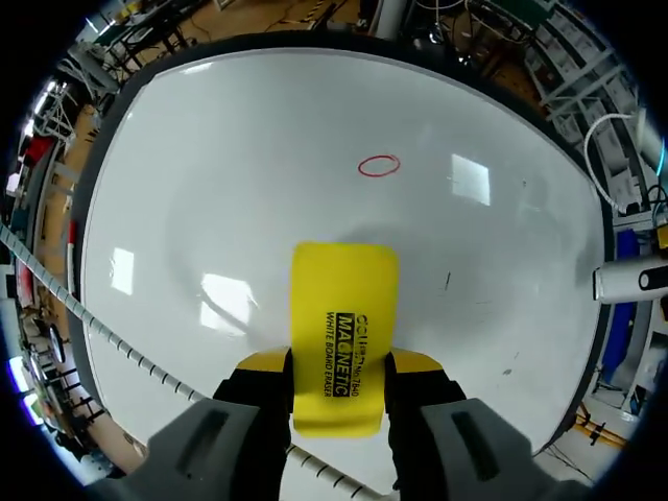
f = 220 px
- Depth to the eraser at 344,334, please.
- 9.6 cm
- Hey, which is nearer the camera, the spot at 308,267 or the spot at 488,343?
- the spot at 308,267
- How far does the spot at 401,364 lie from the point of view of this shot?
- 8.8 cm
